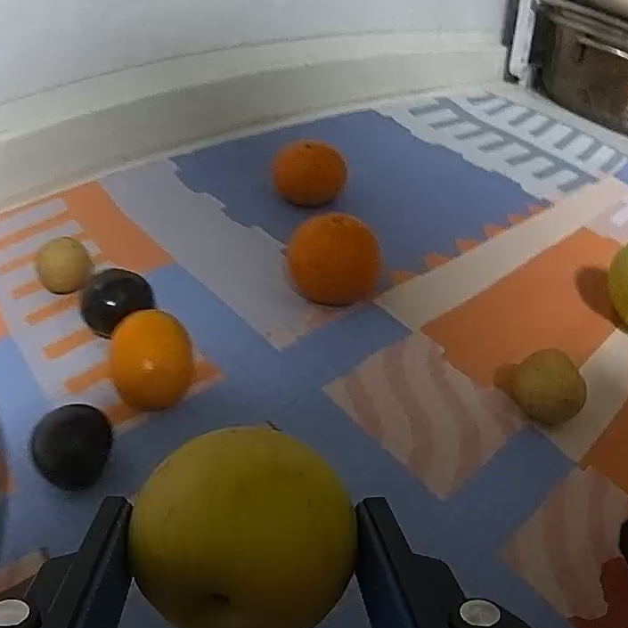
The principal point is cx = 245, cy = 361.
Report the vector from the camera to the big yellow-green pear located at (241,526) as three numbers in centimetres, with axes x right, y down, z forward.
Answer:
(0.0, 2.9, 9.7)
